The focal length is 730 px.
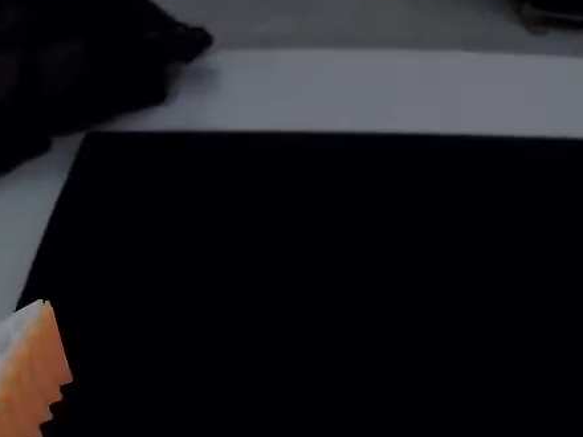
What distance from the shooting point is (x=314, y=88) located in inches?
37.90

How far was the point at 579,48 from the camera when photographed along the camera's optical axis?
9.568 ft

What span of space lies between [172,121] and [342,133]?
0.707 ft

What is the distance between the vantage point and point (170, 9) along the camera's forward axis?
3.144 metres

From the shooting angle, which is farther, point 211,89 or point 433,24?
point 433,24

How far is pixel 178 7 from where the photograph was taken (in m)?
3.162

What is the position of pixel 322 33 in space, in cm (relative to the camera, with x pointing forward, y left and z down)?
(291.1, -12.1, -75.4)

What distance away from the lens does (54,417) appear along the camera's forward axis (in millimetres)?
525

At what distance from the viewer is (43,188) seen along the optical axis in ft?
2.601

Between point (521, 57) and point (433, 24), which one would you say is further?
point (433, 24)

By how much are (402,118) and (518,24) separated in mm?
2463

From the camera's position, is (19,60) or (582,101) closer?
(19,60)

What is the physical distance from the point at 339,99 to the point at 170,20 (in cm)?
24.6

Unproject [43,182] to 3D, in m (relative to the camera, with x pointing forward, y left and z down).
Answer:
(0.802, 0.291, -0.041)

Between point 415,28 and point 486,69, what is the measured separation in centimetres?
205.9

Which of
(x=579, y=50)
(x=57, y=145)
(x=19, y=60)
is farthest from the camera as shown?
(x=579, y=50)

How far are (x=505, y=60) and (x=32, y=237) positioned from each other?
729 mm

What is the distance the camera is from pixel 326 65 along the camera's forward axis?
102.1cm

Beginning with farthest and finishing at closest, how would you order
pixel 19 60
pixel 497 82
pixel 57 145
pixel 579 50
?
1. pixel 579 50
2. pixel 497 82
3. pixel 57 145
4. pixel 19 60

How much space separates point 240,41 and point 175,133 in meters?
2.096

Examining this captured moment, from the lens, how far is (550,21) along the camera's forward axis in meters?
3.134

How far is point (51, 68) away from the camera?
762 mm

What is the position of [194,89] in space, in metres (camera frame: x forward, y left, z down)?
(0.965, 0.133, -0.173)
